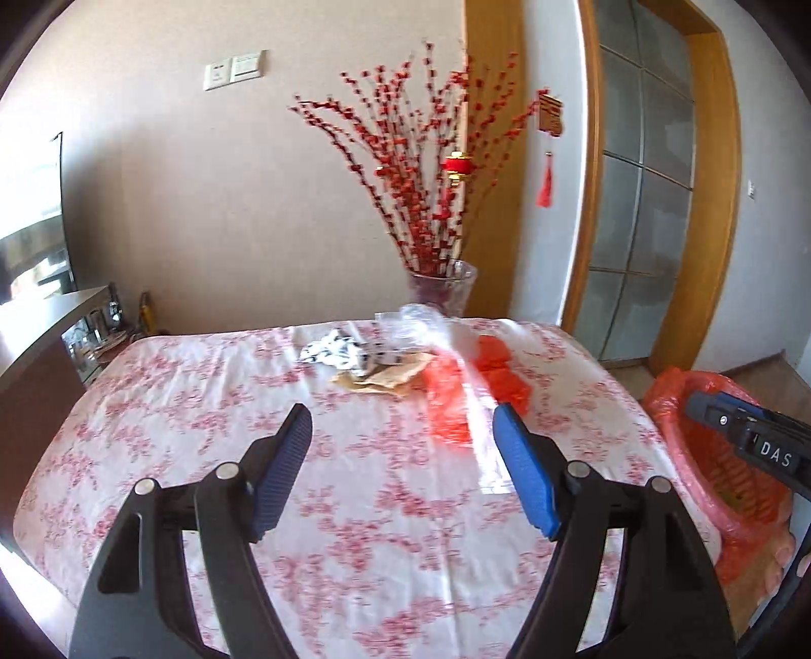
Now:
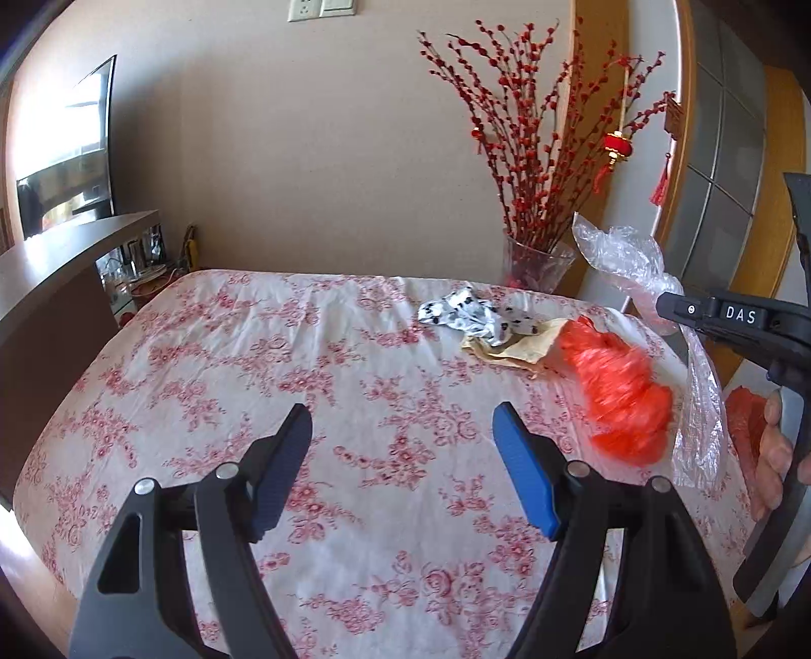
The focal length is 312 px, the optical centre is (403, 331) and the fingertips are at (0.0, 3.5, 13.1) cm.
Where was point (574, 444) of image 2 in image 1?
[430, 456]
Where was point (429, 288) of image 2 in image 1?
[313, 332]
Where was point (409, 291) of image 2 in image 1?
[297, 338]
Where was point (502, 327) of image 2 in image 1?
[363, 358]
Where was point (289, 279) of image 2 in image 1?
[207, 339]
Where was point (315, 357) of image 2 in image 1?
[218, 402]
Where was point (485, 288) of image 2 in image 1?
[366, 325]
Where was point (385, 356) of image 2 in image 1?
[270, 395]
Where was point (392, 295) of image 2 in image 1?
[282, 344]
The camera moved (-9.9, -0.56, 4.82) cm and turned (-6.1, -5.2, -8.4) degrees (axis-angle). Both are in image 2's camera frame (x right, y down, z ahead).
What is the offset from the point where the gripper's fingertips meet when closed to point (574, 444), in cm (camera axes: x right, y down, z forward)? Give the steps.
Same point in image 1: (430, 456)
Lens distortion: too large to triangulate
Depth by eye ≈ 20.0 cm
Right of the camera ≈ 13.0 cm
Down from the camera ≈ 8.6 cm
Offset = (right, down, depth) − fingertips = (13.0, 8.6, 20.0) − (0.0, 3.5, 13.1) = (13.0, 5.1, 6.9) cm
Between the fingers? no
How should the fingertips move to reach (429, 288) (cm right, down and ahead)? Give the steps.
Same point in image 1: (313, 332)
Lens distortion: small
With the camera's turn undone = (313, 332) rotated by (6.1, 5.2, 8.4) degrees = (346, 288)
Parallax in x = 346 − 429 = -83 px
Pixels from centre = 346 − 403 = -57 px
Depth = (focal length × move right − pixels from centre × move ahead) / parallax = (312 × (-9.9) − (-57) × 4.82) / (-83) = (-3088.8 − (-274.74)) / (-83) = -2814.06 / (-83) = 33.9 cm
Right of the camera = (x − centre x) × depth / focal length = (429 − 403) × 33.9 / 312 = 2.8 cm
Down from the camera = (y − centre y) × depth / focal length = (288 − 331) × 33.9 / 312 = -4.7 cm
Offset = (right, down, depth) − fingertips = (2.8, -4.7, 33.9) − (0.0, 3.5, 13.1) = (2.8, -8.2, 20.8) cm
Between the fingers? no
